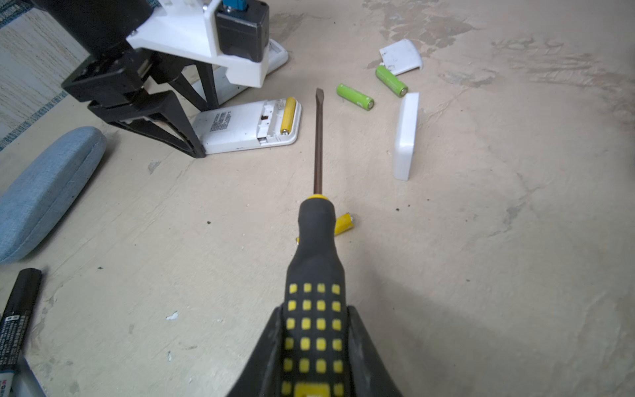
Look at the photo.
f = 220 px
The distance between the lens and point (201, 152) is 23.0 centimeters.
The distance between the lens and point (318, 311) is 7.3 centimeters.
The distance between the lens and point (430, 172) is 17.1 centimeters.
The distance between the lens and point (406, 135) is 14.7 centimeters.
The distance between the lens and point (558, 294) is 11.9 centimeters.
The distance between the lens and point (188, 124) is 20.1 centimeters.
